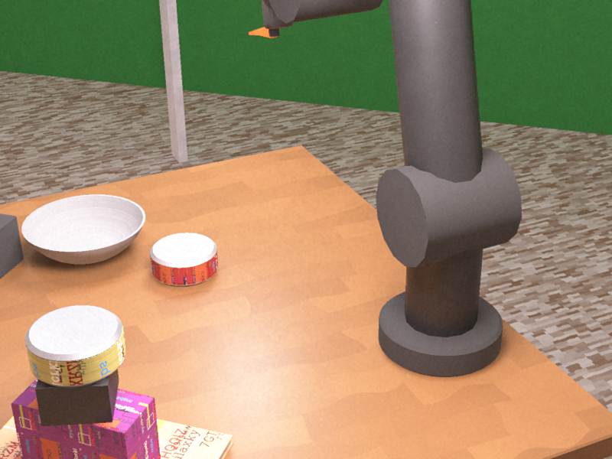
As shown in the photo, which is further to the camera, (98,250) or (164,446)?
(98,250)

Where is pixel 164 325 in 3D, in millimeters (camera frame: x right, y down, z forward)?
(-167, 113, 1186)

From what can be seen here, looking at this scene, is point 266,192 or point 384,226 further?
point 266,192

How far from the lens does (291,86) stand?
14.379 ft

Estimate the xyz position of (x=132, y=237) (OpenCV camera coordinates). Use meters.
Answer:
(-0.224, 0.010, 1.298)

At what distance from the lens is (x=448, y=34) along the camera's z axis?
980 mm

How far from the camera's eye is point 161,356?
3.708ft

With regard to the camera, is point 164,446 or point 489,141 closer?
point 164,446

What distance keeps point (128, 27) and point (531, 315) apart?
8.009 feet

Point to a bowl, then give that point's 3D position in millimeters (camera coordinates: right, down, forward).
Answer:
(84,228), at (-305, -2, 1385)

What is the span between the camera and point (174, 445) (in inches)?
38.65

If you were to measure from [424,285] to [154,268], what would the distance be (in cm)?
37.2

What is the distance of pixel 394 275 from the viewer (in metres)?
1.28

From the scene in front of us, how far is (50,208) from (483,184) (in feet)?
2.08

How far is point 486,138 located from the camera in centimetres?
403.5

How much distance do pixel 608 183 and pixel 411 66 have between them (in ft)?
9.32

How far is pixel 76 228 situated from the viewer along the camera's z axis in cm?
138.3

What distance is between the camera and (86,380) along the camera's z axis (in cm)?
86.8
